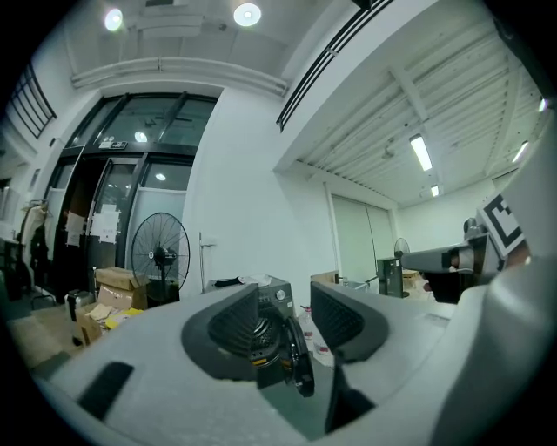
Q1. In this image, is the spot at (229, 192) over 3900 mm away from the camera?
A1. Nope.

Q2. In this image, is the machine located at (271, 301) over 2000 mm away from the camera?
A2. Nope.

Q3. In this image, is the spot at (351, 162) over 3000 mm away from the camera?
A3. Nope.

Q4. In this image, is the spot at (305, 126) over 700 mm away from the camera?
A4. Yep.

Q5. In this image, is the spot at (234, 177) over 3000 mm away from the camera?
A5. Nope.

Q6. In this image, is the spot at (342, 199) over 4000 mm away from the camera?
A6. Nope.

